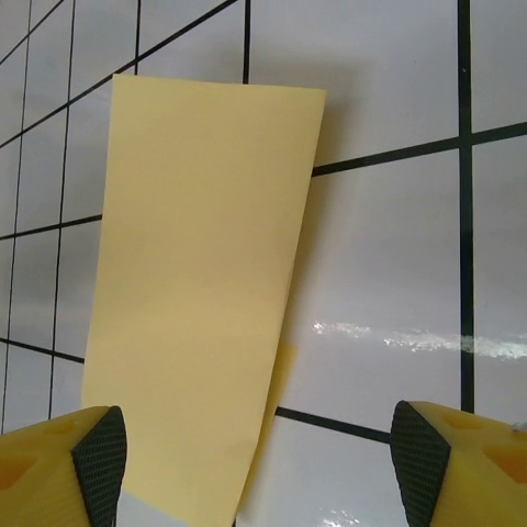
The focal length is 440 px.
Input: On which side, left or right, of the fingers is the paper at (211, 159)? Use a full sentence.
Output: To grasp the paper at (211, 159), the jaws have to slide left.
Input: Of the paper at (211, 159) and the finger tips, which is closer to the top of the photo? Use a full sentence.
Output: The paper at (211, 159) is nearer the top of the photo than the finger tips.
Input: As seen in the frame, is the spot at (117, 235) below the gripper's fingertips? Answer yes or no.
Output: No.
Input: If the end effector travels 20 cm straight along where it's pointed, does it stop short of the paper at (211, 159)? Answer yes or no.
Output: No.
